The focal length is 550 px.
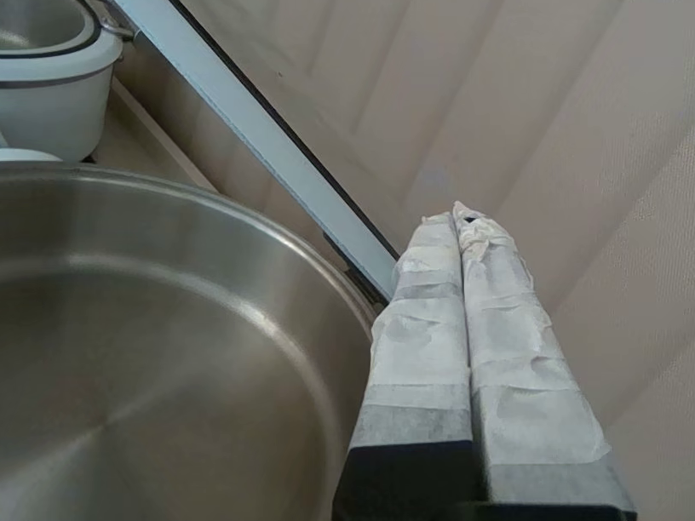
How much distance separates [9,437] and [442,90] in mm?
358

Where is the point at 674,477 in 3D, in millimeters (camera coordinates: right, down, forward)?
(206, 137, 324)

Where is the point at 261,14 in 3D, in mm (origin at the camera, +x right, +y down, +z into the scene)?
(-83, -239, 543)

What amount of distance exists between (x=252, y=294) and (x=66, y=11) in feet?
1.295

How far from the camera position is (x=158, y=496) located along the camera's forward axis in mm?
343

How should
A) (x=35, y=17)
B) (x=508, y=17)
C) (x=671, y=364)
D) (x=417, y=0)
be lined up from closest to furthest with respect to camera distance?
(x=671, y=364) < (x=508, y=17) < (x=417, y=0) < (x=35, y=17)

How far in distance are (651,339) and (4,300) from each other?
422 millimetres

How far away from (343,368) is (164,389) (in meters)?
0.121

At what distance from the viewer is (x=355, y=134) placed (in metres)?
0.479

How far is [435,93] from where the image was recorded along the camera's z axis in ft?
1.347

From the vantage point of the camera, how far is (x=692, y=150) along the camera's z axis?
0.289 metres

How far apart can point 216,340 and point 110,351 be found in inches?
2.80

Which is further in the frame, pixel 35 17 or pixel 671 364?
pixel 35 17

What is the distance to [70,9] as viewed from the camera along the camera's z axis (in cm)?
60.3

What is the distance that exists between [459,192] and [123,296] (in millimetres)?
261

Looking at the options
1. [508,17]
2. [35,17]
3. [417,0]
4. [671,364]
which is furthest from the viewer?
[35,17]

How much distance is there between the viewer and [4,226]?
38.7 cm

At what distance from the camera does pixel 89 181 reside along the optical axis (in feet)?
1.318

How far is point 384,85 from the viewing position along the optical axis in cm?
44.6

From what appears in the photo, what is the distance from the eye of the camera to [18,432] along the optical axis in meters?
0.348

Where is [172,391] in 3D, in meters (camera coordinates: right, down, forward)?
(-0.118, 0.089, 0.392)

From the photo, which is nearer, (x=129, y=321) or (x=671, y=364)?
(x=671, y=364)

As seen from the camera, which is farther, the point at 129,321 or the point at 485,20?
the point at 129,321
